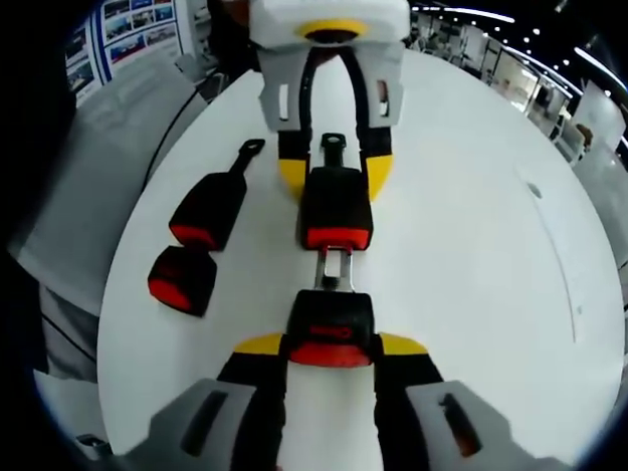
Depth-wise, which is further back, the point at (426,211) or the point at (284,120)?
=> the point at (426,211)
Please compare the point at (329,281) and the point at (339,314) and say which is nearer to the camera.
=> the point at (339,314)
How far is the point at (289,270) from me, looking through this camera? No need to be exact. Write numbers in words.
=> six inches
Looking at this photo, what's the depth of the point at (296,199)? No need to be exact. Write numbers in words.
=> eight inches
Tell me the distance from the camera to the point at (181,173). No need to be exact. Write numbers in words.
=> nine inches
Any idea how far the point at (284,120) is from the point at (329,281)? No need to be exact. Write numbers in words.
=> five inches
